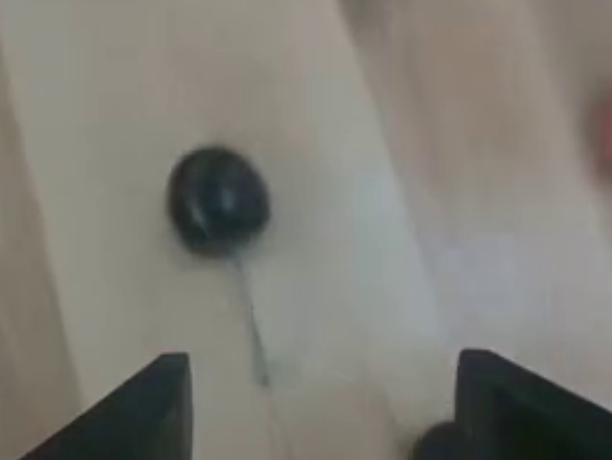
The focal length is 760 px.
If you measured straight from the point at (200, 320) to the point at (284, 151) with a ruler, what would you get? approximately 47 millimeters
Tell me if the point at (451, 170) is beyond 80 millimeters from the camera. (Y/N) Y
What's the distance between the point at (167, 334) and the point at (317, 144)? approximately 60 millimeters
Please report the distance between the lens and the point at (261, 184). approximately 171 millimeters
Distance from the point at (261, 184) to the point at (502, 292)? approximately 63 millimeters
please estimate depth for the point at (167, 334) approximately 180 millimeters
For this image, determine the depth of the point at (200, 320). approximately 181 millimeters
